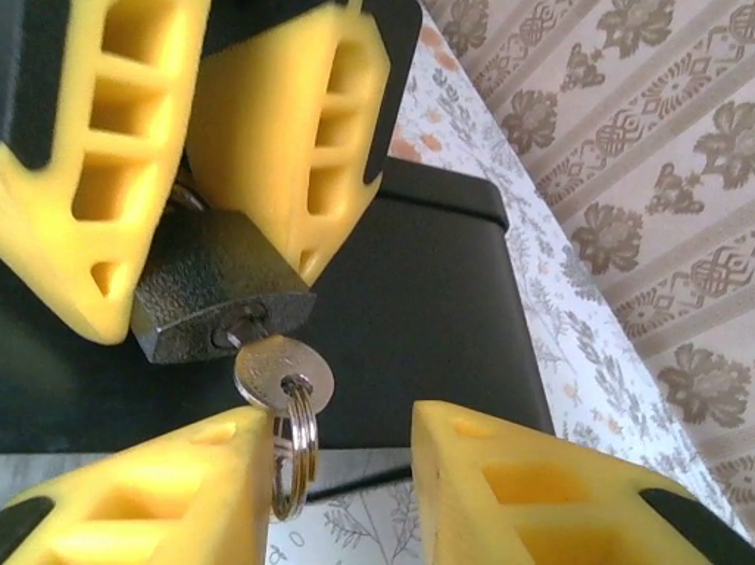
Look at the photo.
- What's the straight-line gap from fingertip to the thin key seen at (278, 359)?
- 1.6cm.
